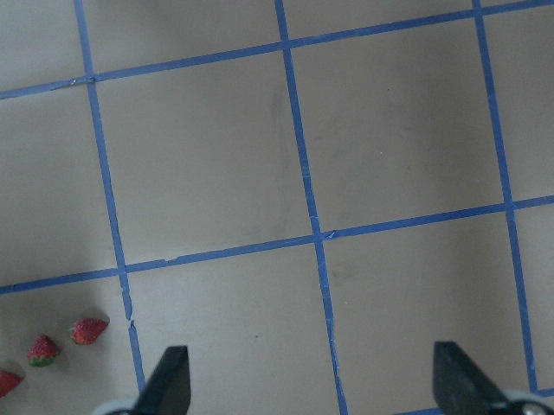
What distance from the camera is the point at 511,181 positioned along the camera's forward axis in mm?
488

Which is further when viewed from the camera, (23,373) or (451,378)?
(23,373)

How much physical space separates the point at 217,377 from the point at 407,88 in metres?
0.424

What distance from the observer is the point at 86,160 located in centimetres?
49.1

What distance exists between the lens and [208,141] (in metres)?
0.490

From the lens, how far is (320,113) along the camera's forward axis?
48.8 centimetres

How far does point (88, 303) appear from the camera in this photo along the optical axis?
0.496 m

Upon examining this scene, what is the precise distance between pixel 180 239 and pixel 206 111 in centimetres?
15.9

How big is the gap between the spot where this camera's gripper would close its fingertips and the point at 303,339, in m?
0.352

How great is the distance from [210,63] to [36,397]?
46.9cm

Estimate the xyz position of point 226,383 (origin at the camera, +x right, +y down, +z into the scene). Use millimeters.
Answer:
(-64, 217, 499)

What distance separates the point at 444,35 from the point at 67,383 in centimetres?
63.0

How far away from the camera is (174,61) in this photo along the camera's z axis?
0.487 meters

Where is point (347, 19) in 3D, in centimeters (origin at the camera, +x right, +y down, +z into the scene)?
(8.3, -22.9, 48.4)

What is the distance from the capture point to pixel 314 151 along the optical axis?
1.605 ft

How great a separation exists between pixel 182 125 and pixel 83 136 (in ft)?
0.399

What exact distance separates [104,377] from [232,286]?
0.197 meters

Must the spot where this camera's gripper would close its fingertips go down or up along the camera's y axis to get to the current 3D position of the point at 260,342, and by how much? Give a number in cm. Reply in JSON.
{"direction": "down", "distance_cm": 10.8}

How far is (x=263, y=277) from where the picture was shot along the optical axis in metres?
0.495

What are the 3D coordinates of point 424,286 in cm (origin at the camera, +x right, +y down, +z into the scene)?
(18.0, 9.6, 49.4)

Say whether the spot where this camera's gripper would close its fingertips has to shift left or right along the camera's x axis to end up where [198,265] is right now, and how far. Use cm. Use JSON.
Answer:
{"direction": "left", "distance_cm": 11.0}

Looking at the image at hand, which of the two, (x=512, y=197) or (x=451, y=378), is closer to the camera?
(x=451, y=378)

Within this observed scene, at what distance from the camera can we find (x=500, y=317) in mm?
494

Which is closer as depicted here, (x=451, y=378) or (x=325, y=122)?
(x=451, y=378)

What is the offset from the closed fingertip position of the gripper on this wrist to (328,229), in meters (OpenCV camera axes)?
(0.049, -0.032, 0.332)
